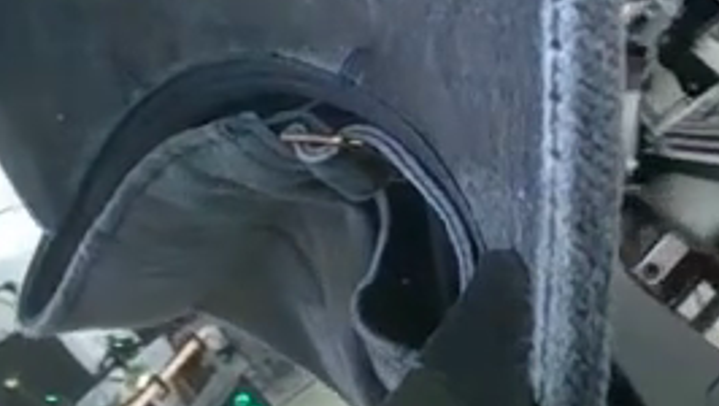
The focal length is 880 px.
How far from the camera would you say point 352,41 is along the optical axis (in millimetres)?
149

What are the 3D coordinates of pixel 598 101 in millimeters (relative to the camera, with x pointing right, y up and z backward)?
(20, 8, -69)

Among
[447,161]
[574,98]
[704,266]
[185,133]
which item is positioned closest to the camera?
[574,98]

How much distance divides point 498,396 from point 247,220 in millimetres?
108

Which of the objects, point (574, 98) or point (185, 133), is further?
point (185, 133)

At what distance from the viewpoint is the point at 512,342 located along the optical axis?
0.262 feet

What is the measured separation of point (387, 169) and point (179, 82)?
0.047 metres

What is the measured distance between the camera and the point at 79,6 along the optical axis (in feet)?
0.545

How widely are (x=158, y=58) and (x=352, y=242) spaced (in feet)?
0.170

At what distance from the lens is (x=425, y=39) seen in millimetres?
134

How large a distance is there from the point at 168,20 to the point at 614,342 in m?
0.116

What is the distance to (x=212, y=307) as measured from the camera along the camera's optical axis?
180 millimetres

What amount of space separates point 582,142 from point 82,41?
124 mm

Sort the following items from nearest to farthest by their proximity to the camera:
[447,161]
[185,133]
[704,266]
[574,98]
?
[574,98]
[447,161]
[185,133]
[704,266]

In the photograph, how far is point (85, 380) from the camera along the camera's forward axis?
5243mm

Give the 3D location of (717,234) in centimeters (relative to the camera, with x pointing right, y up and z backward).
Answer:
(41.8, -3.7, -98.9)

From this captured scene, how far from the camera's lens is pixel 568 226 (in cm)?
7.0

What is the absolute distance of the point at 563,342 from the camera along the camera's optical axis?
7.2cm

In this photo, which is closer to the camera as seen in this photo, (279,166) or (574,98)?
(574,98)

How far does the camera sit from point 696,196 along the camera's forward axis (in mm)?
1098

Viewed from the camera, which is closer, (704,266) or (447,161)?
(447,161)

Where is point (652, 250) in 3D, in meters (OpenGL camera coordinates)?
(0.362, -0.059, -1.056)
